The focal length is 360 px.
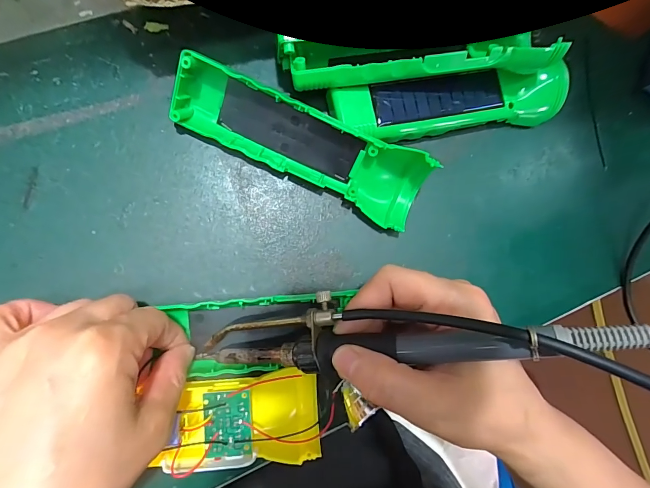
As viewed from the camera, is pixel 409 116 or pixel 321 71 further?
pixel 409 116

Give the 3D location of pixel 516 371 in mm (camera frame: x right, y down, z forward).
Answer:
(91, 60, 170)

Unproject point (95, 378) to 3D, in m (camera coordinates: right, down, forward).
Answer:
(-0.089, 0.052, 0.140)

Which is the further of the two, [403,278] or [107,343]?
[403,278]

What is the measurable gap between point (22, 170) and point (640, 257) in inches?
16.61

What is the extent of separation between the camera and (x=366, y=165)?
0.236m

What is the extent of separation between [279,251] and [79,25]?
0.190 meters

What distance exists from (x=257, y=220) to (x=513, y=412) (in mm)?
176

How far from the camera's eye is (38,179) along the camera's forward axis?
0.219m

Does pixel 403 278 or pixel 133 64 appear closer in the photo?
pixel 403 278

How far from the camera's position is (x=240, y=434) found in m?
0.201

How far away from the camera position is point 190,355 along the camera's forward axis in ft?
0.686

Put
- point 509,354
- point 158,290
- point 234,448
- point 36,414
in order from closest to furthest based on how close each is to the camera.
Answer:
point 36,414
point 509,354
point 234,448
point 158,290

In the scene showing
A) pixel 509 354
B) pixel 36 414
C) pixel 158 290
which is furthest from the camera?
pixel 158 290

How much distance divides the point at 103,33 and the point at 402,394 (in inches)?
10.83

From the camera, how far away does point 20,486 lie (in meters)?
0.121

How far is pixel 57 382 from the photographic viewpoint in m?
0.135

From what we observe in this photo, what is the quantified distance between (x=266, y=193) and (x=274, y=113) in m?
0.051

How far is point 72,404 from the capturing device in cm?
13.5

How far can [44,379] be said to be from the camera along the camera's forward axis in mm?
135

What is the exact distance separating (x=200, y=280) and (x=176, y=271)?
15mm

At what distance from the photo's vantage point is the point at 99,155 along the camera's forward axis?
22.5 cm

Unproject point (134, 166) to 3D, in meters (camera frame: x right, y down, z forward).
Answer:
(-0.120, -0.049, 0.228)
